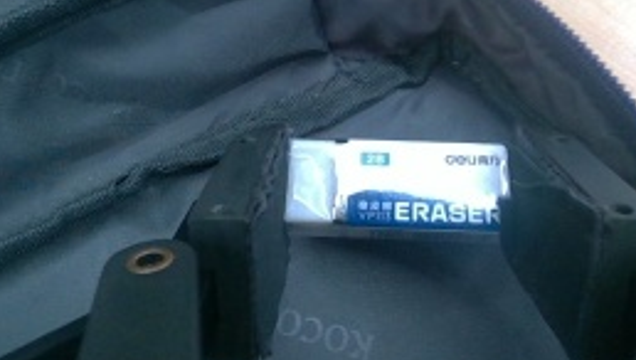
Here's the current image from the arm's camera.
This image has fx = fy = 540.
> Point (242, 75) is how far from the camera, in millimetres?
132mm.
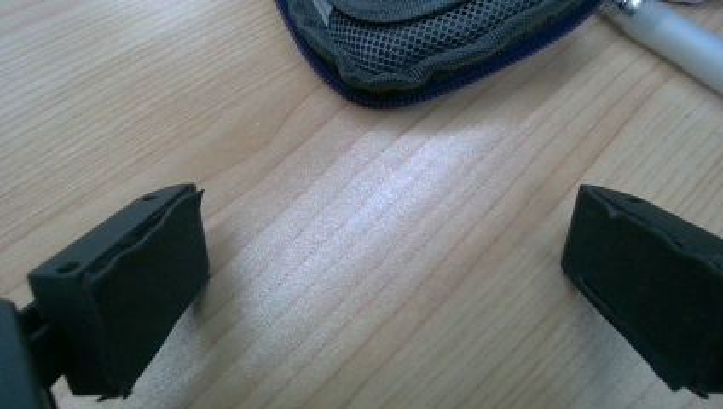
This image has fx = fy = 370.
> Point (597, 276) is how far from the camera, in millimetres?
77mm.
